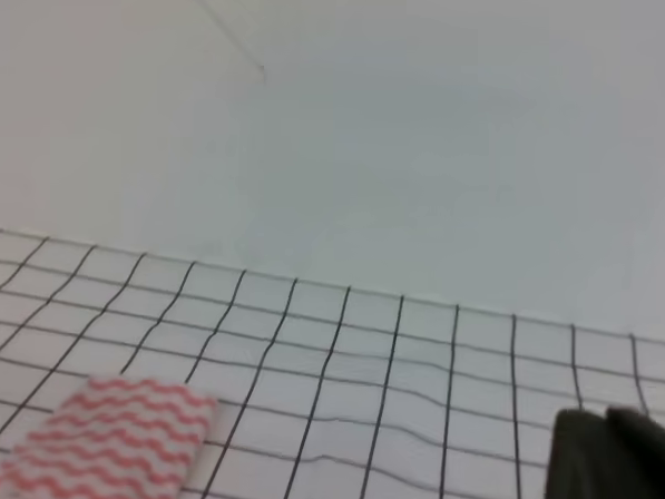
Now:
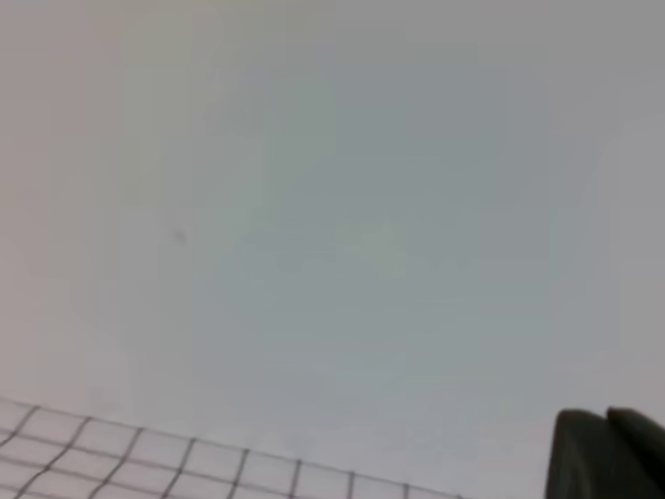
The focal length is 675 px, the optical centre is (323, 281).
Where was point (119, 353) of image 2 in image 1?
[212, 202]
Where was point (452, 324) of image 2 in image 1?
[572, 143]
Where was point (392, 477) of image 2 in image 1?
[504, 304]
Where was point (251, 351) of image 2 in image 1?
[345, 191]
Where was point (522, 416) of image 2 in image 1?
[653, 235]
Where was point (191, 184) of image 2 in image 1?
[256, 11]
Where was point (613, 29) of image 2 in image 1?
out of view
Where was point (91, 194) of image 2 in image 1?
[151, 36]
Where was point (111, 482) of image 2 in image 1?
[224, 334]
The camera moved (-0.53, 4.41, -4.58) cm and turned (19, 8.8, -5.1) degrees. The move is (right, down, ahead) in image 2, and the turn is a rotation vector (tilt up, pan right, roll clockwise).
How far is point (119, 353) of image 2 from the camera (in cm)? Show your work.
In image 1: (212, 202)
Lens distortion: small
Corrected for the turn = (212, 202) rotated by (-19, -8.8, 5.1) degrees = (96, 415)
Disparity in y = 415 - 353 = 62 px
Pixels from centre = 415 - 281 = 134 px
Depth = (focal length × move down - pixels from centre × move ahead) / disparity = (675 × 4.41 - 134 × (-4.58)) / 62 = (2976.75 - (-613.72)) / 62 = 3590.47 / 62 = 57.9 cm
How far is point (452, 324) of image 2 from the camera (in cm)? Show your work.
In image 1: (572, 143)
Lens distortion: small
Corrected for the turn = (572, 143) rotated by (-19, -8.8, 5.1) degrees = (459, 387)
Disparity in y = 387 - 324 = 63 px
Pixels from centre = 387 - 281 = 106 px
Depth = (focal length × move down - pixels from centre × move ahead) / disparity = (675 × 4.41 - 106 × (-4.58)) / 63 = (2976.75 - (-485.48)) / 63 = 3462.23 / 63 = 55.0 cm
